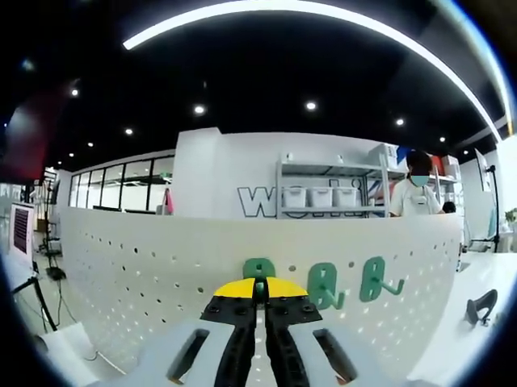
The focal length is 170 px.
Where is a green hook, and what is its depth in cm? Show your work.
Location: (259, 274)
Edge pixels: (242, 267), (274, 267)
Apparent size = 274 - 242 = 32 px
Physical size: about 2.4 cm
Depth = focal length * physical size / apparent size = 170 * 2.4 / 32 = 12.8 cm
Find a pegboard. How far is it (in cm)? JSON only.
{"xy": [145, 274], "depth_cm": 13.2}
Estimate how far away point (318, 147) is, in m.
2.589
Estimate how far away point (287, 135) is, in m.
2.638
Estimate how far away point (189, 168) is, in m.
2.429
